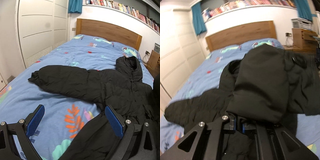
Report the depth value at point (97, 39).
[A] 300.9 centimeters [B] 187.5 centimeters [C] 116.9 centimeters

[C]

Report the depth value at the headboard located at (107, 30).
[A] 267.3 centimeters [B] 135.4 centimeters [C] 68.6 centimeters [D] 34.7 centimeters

[B]

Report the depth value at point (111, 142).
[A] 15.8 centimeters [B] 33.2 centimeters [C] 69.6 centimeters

[A]

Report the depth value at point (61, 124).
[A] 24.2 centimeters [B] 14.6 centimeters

[A]

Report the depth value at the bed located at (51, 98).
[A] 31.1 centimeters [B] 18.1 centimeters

[A]

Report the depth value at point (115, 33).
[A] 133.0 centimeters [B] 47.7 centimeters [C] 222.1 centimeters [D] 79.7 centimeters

[A]

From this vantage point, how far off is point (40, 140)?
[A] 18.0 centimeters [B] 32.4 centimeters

[A]

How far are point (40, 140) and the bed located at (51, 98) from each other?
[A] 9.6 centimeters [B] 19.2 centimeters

[B]

